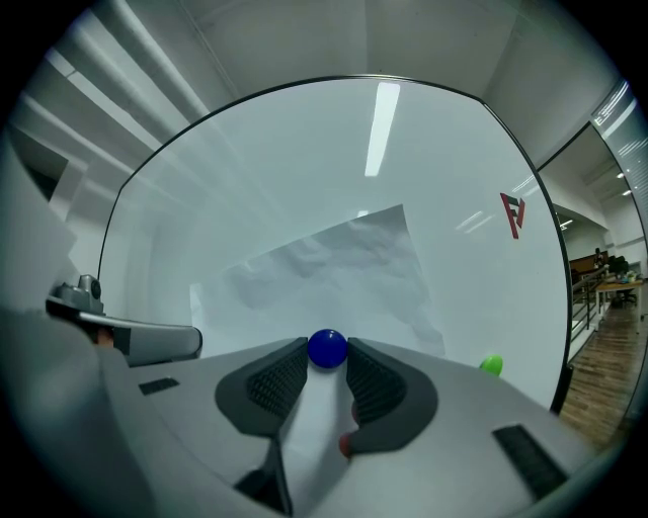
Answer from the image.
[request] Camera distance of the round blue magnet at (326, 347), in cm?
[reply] 9.9cm
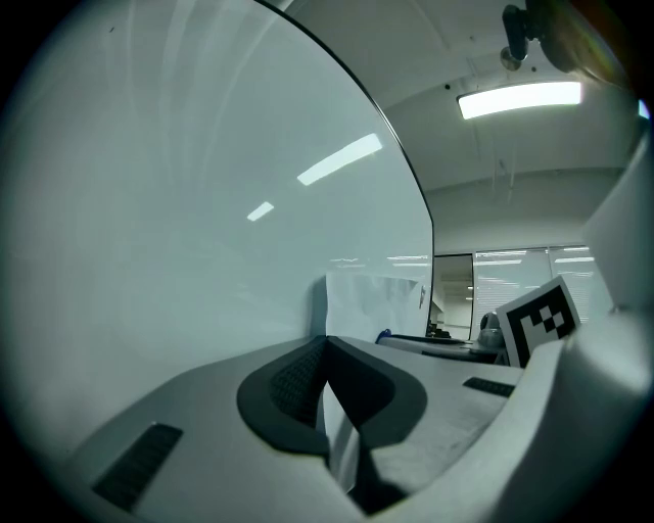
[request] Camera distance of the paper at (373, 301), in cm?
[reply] 15.9cm
